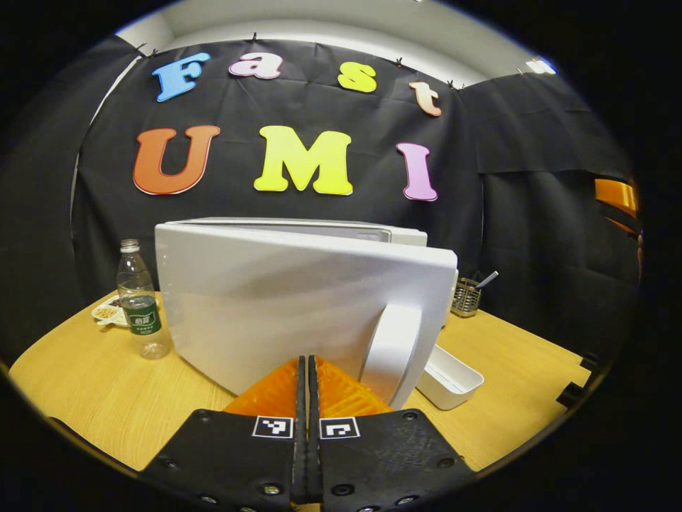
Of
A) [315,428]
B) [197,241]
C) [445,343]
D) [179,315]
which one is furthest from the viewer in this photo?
[445,343]

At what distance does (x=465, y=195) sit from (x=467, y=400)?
951 millimetres

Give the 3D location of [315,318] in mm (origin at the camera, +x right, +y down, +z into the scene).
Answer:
(-16, 47, 144)

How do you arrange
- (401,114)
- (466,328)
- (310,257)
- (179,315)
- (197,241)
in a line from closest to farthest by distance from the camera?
1. (310,257)
2. (197,241)
3. (179,315)
4. (466,328)
5. (401,114)

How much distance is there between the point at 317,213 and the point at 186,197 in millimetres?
445

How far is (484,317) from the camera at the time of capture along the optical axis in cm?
54.1

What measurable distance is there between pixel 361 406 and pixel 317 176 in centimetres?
77.8

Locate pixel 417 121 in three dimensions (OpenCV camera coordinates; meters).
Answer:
(0.375, -0.692, 0.834)

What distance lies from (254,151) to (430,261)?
745mm

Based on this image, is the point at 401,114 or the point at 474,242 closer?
the point at 401,114

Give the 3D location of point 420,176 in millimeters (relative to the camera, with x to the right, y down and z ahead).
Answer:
(337, -369, 843)

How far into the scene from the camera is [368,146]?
79.8 centimetres

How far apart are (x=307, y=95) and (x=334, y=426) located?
1018mm

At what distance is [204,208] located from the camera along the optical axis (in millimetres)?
606

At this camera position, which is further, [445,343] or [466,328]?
[466,328]

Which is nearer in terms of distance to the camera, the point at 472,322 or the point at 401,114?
the point at 472,322

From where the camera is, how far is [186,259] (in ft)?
0.599

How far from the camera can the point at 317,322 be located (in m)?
0.144

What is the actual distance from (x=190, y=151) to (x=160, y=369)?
2.344 ft

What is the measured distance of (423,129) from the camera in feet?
2.761

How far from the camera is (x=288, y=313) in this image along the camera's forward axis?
15.0 centimetres

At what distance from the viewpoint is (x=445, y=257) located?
0.120 meters

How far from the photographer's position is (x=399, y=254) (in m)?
0.124
